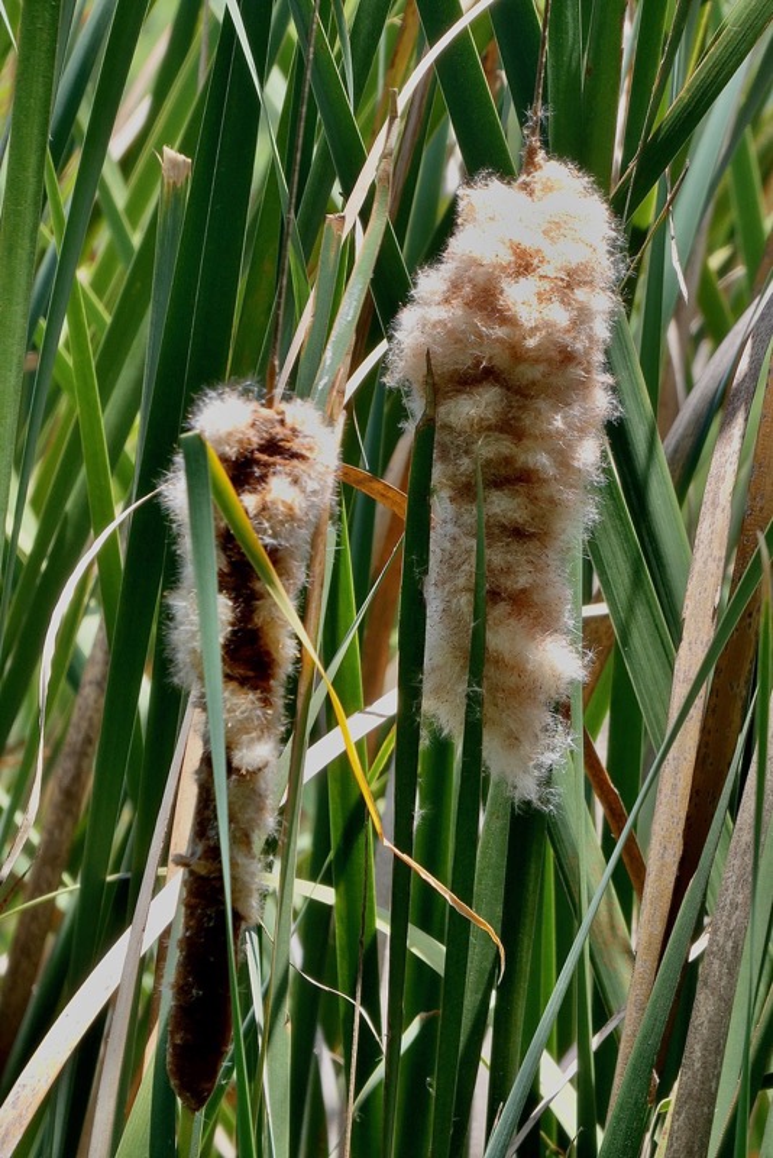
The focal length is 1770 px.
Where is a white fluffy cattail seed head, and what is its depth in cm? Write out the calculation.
Pixel: (521, 446)
Endpoints: (516, 799), (539, 151)
Apparent size = √((539 - 516)² + (799 - 151)²) = 648 px
Actual size ≈ 19.1 cm
Depth = focal length × actual size / apparent size = 1770 × 19.1 / 648 = 52.2 cm
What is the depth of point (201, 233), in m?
0.606
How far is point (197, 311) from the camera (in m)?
0.599
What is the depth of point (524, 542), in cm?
52.7
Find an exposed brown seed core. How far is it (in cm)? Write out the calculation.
Pixel: (251, 696)
Endpoints: (193, 1108), (274, 407)
Apparent size = √((274 - 193)² + (1108 - 407)²) = 706 px
Actual size ≈ 18.4 cm
Depth = focal length × actual size / apparent size = 1770 × 18.4 / 706 = 46.1 cm
